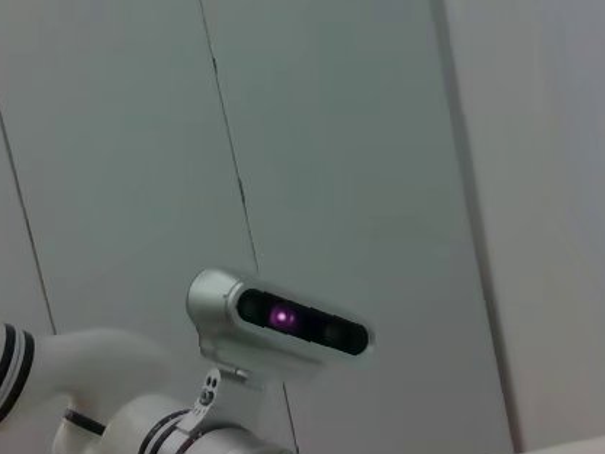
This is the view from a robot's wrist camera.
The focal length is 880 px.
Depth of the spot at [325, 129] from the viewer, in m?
1.39
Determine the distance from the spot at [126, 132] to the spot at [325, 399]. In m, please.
0.55
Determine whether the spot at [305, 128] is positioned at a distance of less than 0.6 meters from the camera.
No.
